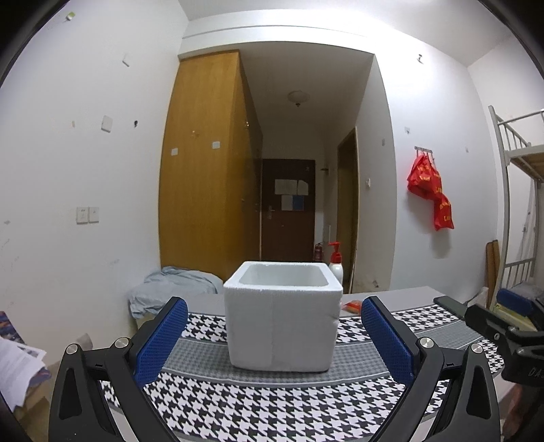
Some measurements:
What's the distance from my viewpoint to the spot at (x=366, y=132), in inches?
About 70.4 in
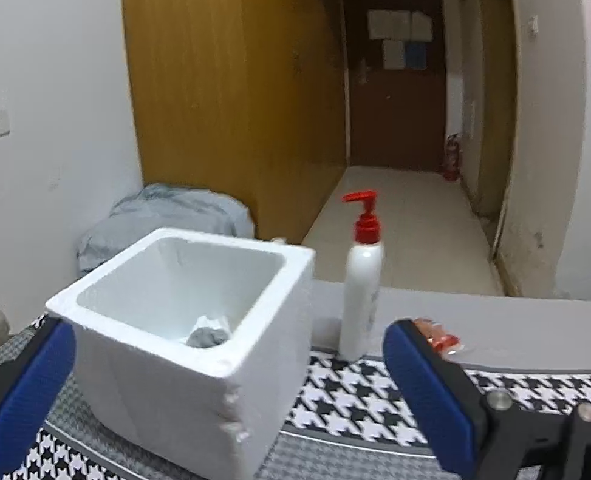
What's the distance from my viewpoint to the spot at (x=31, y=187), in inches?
About 41.8 in
